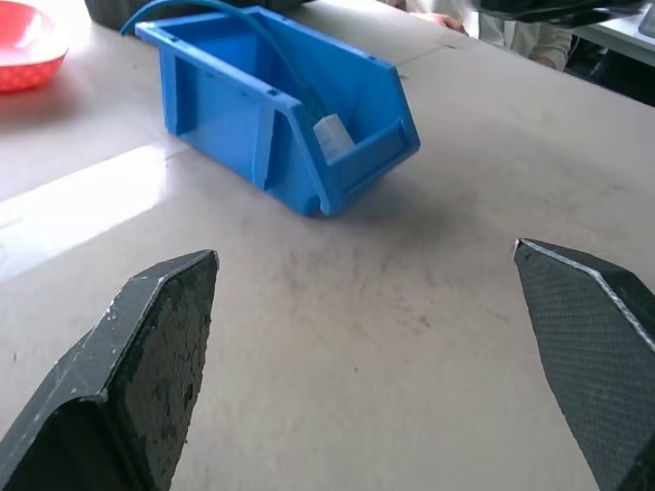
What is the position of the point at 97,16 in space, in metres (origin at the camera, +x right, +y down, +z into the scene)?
(-0.234, -0.235, 0.444)

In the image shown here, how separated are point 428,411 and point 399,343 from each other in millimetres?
37

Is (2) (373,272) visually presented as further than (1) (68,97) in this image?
No

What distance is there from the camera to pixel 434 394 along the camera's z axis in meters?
0.210

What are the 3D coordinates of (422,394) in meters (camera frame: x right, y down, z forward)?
(0.045, 0.071, 0.209)

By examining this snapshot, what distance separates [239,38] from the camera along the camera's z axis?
0.331 metres

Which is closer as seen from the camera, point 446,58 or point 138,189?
point 138,189

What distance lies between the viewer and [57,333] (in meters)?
0.189

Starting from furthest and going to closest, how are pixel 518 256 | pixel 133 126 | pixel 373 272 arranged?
pixel 133 126 > pixel 373 272 > pixel 518 256

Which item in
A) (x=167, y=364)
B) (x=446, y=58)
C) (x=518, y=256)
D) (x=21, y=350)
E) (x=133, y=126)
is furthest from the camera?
(x=446, y=58)

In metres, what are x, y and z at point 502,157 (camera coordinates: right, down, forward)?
(0.157, -0.080, 0.397)

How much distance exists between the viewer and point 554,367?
0.278ft

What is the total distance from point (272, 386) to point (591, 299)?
151 millimetres

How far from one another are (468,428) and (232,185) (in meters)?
0.199

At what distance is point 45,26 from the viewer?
0.385 meters

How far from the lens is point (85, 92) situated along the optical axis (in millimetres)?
346

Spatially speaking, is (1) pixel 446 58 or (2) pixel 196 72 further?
(1) pixel 446 58

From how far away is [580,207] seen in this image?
36.0 cm

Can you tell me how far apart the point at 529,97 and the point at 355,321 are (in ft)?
1.397

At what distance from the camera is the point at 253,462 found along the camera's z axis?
0.172 metres

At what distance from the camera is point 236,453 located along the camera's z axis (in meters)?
0.173

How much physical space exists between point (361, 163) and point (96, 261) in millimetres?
158

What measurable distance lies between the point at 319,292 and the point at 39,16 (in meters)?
0.371
